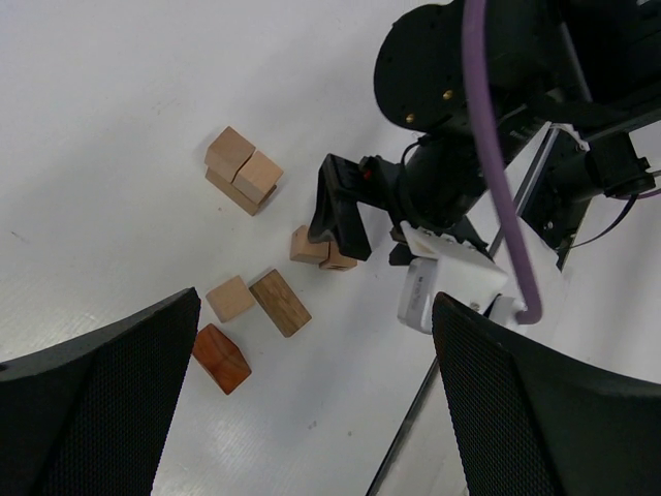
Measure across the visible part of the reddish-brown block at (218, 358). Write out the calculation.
True size ≈ 3.0 cm
Edge pixels: (206, 369), (235, 345)
Size in the image = sqrt((235 - 206)^2 + (369 - 345)^2) = 38 px
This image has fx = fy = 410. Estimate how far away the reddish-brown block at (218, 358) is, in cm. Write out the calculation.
Depth = focal length * true size / size in the image = 410 * 3.0 / 38 = 32.4 cm
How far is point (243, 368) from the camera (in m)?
0.356
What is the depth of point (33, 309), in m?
0.313
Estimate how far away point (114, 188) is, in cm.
35.6
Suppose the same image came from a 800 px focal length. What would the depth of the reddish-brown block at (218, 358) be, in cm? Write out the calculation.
Depth = focal length * true size / size in the image = 800 * 3.0 / 38 = 63.2 cm
